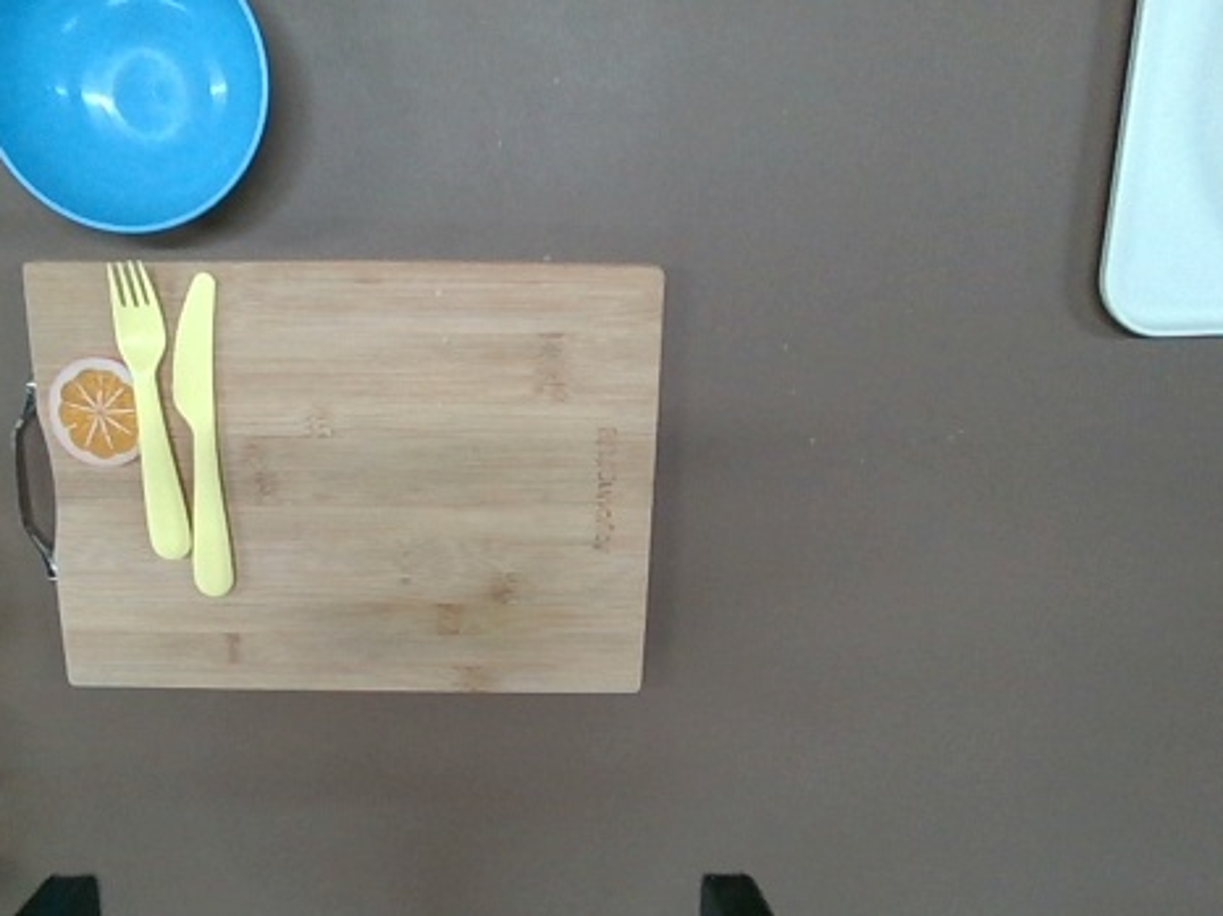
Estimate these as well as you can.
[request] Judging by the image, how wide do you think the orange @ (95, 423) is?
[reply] about 4.5 centimetres
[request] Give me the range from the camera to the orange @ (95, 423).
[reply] about 53.4 centimetres
